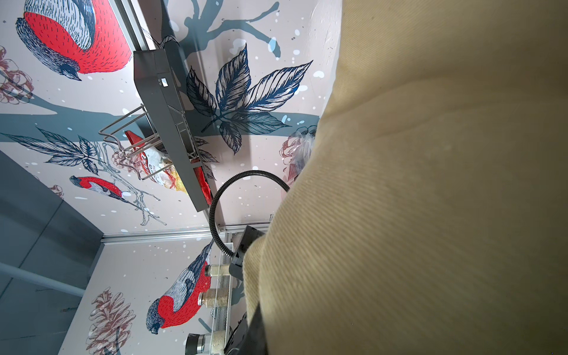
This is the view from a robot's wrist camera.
From the lens, point x=209, y=52 is about 47.4 centimeters away.
From the lens, point x=280, y=127 is about 64.3 centimeters away.
From the lens, point x=171, y=183 is about 56.8 centimeters away.
From the lens, point x=142, y=222 is about 93.3 centimeters away.
From the lens, point x=182, y=220 is about 95.9 centimeters away.
